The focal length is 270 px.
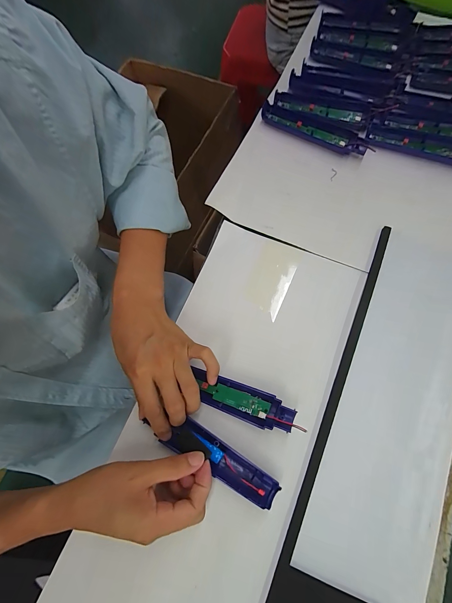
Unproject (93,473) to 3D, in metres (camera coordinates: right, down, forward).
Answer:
(-0.118, 0.160, 0.240)

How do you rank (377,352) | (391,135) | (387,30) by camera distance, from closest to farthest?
(377,352) → (391,135) → (387,30)

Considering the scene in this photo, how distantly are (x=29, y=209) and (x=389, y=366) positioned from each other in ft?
1.40

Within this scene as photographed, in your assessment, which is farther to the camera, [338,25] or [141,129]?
[338,25]

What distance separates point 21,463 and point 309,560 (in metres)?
0.45

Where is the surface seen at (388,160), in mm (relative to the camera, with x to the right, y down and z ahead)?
(258, -214, 421)

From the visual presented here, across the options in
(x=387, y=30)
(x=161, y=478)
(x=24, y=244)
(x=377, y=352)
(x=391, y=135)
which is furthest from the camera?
(x=387, y=30)

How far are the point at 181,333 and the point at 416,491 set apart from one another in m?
0.32

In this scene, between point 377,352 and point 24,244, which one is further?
point 377,352

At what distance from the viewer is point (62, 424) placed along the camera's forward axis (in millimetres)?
357

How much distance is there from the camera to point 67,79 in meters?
0.25

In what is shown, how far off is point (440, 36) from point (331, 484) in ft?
2.61

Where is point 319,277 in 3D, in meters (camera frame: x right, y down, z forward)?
(0.138, -0.029, 0.376)

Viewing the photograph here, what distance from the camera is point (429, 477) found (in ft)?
0.84

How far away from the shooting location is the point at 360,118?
1.445 ft

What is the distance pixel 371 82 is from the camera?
0.47 meters

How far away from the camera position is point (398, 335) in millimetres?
342

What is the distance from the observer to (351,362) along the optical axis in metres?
0.35

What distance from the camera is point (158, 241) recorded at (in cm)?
34.4

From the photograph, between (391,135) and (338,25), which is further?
(338,25)

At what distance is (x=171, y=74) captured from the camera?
93.4 centimetres

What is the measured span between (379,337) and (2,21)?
1.477 feet

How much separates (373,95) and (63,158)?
0.48 m
